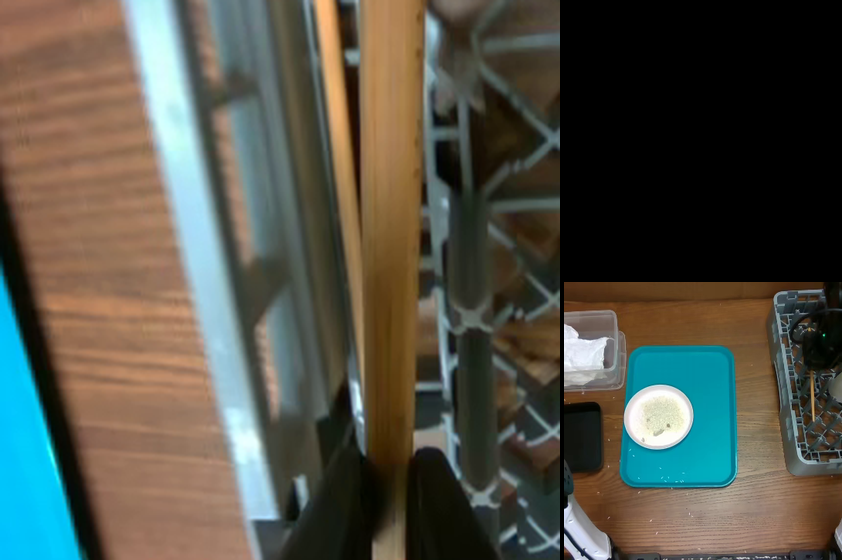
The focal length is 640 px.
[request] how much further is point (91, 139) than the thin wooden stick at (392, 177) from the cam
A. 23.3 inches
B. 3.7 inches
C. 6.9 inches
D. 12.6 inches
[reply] C. 6.9 inches
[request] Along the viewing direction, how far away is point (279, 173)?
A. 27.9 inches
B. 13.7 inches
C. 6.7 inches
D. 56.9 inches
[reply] C. 6.7 inches
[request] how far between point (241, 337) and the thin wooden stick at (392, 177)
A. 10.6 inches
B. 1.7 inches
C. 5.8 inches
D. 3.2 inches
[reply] D. 3.2 inches
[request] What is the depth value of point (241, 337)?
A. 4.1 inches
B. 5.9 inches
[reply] B. 5.9 inches
